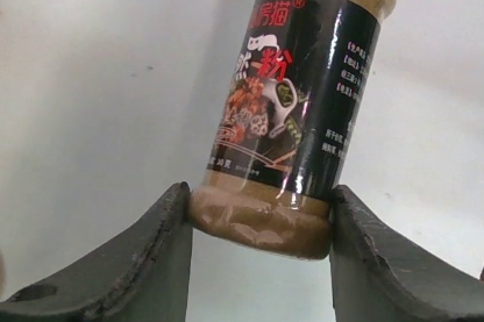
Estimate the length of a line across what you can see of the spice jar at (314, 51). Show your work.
Physical span ≈ 3.3 cm
Opposite edges: (246, 33), (369, 66)
Span in pixels = sqrt((369 - 246)^2 + (66 - 33)^2) = 127 px
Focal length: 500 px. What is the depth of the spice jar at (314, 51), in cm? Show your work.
Distance = focal length * physical span / span in pixels = 500 * 3.3 / 127 = 13.0 cm
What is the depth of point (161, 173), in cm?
19.7
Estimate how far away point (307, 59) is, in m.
0.12
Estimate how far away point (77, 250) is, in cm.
19.7
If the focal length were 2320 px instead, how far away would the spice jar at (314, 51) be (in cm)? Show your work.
Distance = focal length * physical span / span in pixels = 2320 * 3.3 / 127 = 60.3 cm
